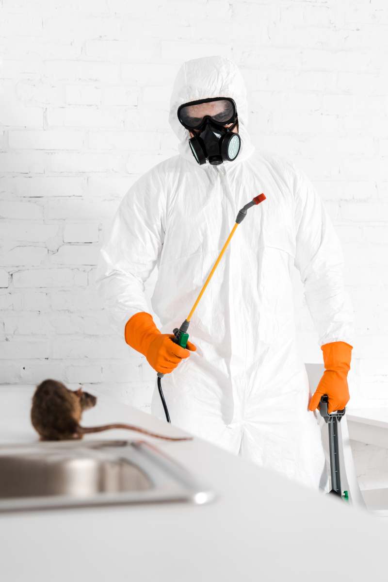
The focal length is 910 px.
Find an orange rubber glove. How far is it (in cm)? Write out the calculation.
Pixel: (334, 376)
Endpoints: (329, 413), (340, 341)
Size in the image = √((340 − 329)² + (413 − 341)²) = 73 px
True size ≈ 20.3 cm
Depth = focal length × true size ÷ size in the image = 910 × 20.3 ÷ 73 = 253.1 cm
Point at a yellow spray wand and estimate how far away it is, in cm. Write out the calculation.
Pixel: (185, 324)
Endpoints: (166, 418), (259, 194)
Size in the image = √((259 − 166)² + (418 − 194)²) = 243 px
True size ≈ 62.6 cm
Depth = focal length × true size ÷ size in the image = 910 × 62.6 ÷ 243 = 234.4 cm
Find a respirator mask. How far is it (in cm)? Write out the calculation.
Pixel: (211, 129)
Endpoints: (201, 99), (223, 161)
Size in the image = √((223 − 201)² + (161 − 99)²) = 66 px
True size ≈ 18.6 cm
Depth = focal length × true size ÷ size in the image = 910 × 18.6 ÷ 66 = 256.5 cm
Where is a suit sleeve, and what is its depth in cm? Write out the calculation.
Pixel: (320, 263)
Endpoints: (292, 164), (338, 340)
Size in the image = √((338 − 292)² + (340 − 164)²) = 182 px
True size ≈ 52.7 cm
Depth = focal length × true size ÷ size in the image = 910 × 52.7 ÷ 182 = 263.5 cm
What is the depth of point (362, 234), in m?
3.242
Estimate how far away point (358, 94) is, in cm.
324.9
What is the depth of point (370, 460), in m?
3.259
